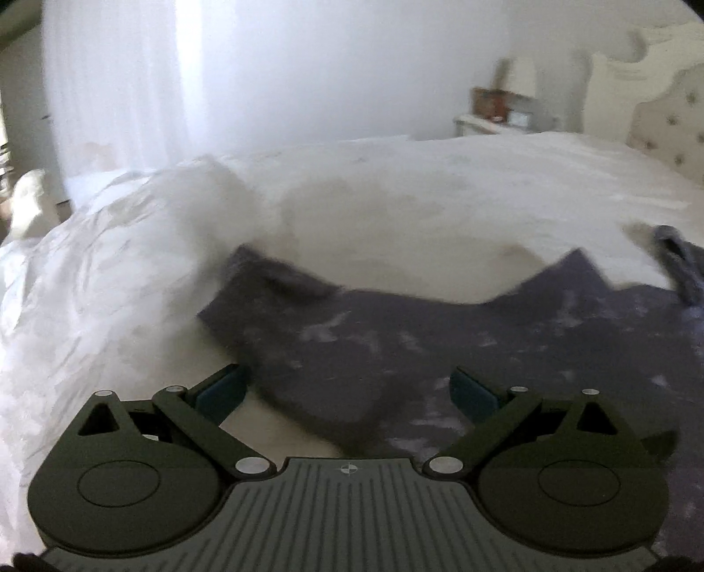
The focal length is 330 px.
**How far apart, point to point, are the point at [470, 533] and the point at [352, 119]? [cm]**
Roughly 126.1 cm.

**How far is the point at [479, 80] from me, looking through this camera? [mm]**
Estimated at 1240 mm.

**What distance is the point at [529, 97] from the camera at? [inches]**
About 47.3 in.

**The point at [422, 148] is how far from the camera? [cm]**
54.3 cm or so.

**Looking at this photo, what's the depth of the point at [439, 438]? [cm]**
Depth: 16.1 cm.

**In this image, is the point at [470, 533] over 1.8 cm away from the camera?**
yes

